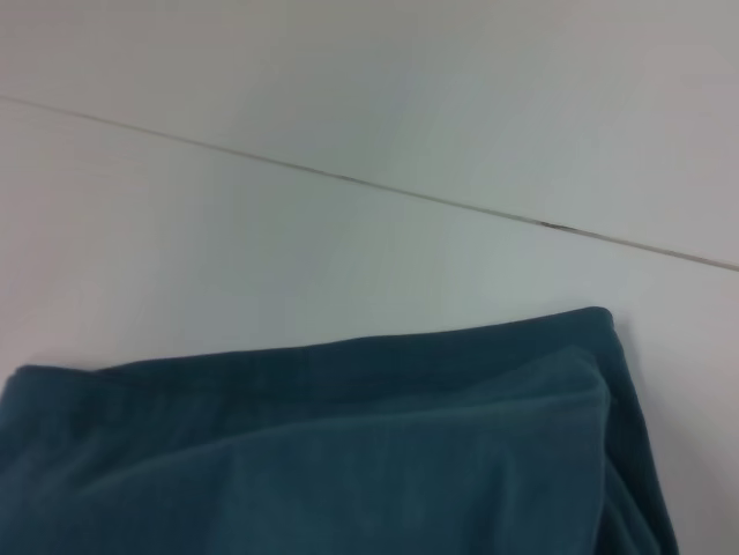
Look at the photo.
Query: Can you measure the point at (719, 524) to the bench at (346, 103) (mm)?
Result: Approximately 280 mm.
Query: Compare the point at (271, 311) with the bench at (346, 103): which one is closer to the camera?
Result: The point at (271, 311), it seems.
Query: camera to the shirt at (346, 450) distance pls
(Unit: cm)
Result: Estimated at 28.4 cm.
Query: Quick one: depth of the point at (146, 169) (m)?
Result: About 0.397 m from the camera.
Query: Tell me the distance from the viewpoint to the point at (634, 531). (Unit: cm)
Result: Roughly 25.4 cm from the viewpoint.
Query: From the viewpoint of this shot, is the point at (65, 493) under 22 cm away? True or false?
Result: false
